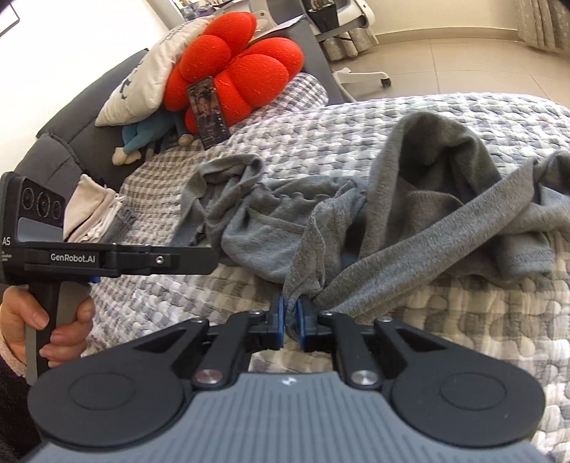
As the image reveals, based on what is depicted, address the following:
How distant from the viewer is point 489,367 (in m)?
0.049

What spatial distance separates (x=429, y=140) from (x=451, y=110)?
0.189 meters

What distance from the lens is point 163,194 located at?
1.810 feet

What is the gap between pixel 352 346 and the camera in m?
0.068

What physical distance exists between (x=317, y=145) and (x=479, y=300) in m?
0.288

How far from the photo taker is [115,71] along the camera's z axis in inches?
29.80

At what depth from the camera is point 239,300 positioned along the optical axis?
0.833 feet

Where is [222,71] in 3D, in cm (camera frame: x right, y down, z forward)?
(-16.2, -41.1, 55.6)

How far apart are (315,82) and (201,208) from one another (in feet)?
1.875

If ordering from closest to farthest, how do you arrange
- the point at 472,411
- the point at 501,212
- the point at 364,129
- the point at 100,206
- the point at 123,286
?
the point at 472,411
the point at 501,212
the point at 364,129
the point at 123,286
the point at 100,206

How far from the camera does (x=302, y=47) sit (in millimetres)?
670

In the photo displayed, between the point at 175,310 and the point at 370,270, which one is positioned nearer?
the point at 370,270

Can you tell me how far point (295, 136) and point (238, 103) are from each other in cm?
21.4

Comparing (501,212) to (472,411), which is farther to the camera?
(501,212)

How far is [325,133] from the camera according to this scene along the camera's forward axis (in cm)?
36.8

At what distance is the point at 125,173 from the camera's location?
723 millimetres

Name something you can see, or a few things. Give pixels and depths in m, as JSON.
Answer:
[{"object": "red flower cushion", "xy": [242, 71], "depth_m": 0.497}, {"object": "white pillow", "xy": [150, 75], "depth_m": 0.525}, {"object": "portrait card", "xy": [208, 110], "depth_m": 0.518}, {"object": "blue plush toy", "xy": [150, 135], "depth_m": 0.693}]

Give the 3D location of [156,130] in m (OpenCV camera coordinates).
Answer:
(-0.403, -0.326, 0.700)
